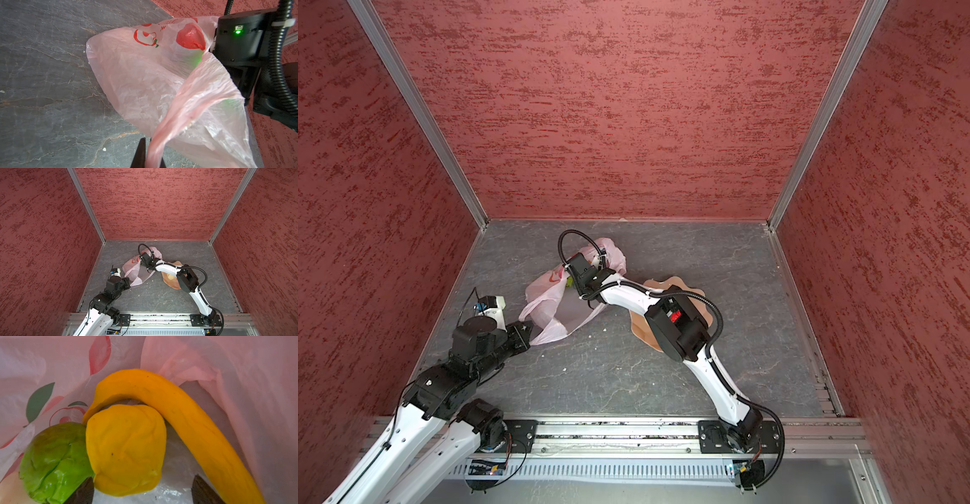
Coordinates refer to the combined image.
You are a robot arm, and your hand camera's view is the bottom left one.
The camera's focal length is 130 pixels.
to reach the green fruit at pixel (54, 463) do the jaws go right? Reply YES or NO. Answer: NO
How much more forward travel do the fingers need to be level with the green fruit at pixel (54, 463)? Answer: 0.7 inches
